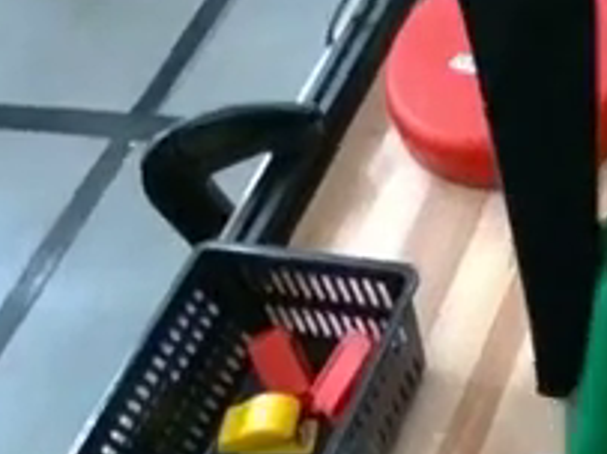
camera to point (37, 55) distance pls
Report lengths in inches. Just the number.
103.2

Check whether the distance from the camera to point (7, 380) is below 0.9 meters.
No

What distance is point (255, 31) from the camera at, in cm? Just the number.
226.9

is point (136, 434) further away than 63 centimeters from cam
No

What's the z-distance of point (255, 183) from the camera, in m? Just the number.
0.510

